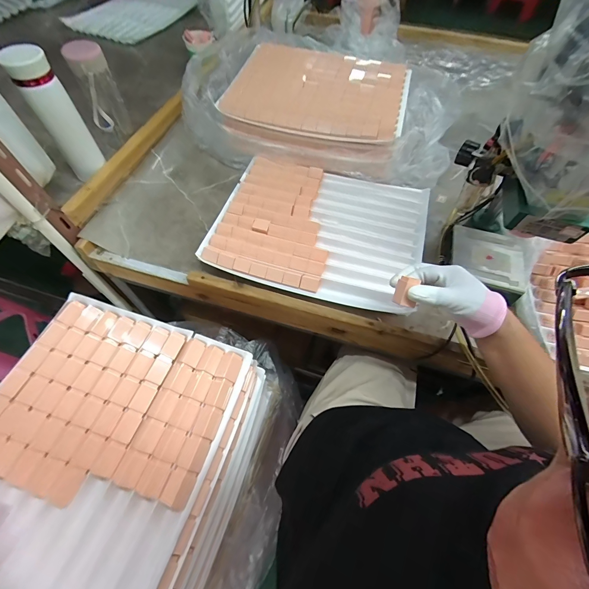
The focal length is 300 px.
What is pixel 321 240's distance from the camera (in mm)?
556

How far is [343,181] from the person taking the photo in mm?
639

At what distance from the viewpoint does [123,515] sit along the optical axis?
350 mm

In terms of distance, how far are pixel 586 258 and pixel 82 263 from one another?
0.967 m

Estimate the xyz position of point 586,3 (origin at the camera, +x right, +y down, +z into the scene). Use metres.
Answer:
(0.316, -0.315, 0.319)

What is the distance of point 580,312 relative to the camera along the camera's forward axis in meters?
0.493

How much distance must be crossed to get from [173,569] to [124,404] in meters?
0.189

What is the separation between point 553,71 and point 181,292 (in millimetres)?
600

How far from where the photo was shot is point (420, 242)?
21.71 inches

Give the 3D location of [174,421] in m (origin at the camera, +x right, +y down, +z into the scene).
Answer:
(-0.151, 0.160, 0.373)

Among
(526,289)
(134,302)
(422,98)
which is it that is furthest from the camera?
(134,302)

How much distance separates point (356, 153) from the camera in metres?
0.600

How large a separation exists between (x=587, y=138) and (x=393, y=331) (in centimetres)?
31.8

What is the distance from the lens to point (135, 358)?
407 millimetres

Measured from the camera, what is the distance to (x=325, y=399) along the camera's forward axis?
517 millimetres

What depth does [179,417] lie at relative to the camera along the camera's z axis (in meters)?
0.377

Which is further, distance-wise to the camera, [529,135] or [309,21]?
[309,21]

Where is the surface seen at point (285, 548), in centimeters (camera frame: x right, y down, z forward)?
(-1.0, 29.3, 34.1)

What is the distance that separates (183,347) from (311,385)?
0.622 metres

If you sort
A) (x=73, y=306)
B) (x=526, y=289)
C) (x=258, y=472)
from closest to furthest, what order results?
(x=73, y=306), (x=526, y=289), (x=258, y=472)

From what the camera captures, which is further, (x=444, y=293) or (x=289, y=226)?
(x=289, y=226)

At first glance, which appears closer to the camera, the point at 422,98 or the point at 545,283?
the point at 545,283

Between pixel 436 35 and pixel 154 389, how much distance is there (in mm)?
1220
